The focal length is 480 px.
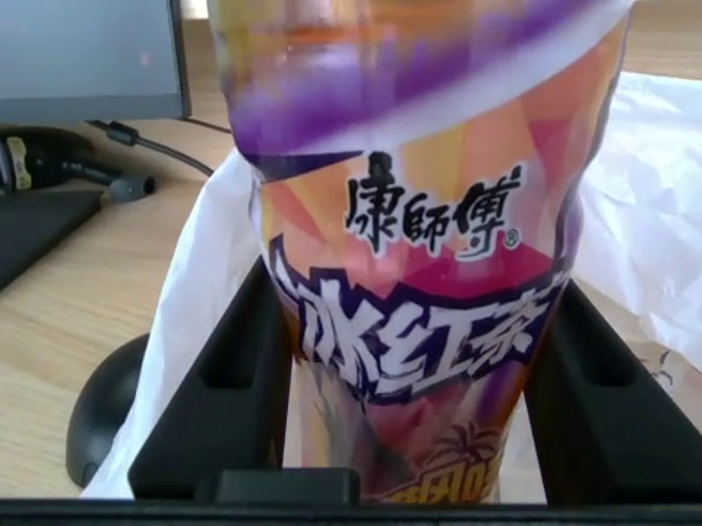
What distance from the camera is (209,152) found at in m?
0.465

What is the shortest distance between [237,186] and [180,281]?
3.8 cm

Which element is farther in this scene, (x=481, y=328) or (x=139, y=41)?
(x=139, y=41)

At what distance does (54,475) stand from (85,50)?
0.257 metres

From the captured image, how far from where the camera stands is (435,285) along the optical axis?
0.233 ft

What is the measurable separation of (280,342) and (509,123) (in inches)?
2.29

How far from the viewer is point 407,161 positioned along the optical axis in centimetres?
6.2

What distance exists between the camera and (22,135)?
1.617ft

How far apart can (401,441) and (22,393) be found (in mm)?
240

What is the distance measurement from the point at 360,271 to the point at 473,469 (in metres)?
0.056

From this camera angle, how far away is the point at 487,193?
0.213 feet

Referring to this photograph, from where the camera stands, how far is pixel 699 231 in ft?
0.568

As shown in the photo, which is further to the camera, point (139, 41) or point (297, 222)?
point (139, 41)

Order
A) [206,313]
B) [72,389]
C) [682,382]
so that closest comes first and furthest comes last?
[206,313]
[682,382]
[72,389]

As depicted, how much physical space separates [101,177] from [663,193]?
491mm

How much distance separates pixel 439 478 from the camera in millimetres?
98

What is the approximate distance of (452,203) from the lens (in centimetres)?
6.5

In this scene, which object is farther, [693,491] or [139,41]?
[139,41]

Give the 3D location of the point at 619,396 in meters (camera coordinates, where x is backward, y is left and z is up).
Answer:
(-0.078, -0.044, -0.022)

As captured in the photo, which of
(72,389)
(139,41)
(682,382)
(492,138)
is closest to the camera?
(492,138)

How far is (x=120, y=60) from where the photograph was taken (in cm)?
31.7

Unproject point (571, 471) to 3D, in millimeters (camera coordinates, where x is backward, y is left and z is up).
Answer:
(-81, -37, -35)

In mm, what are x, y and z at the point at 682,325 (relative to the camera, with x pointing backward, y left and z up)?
(-191, -134, -25)
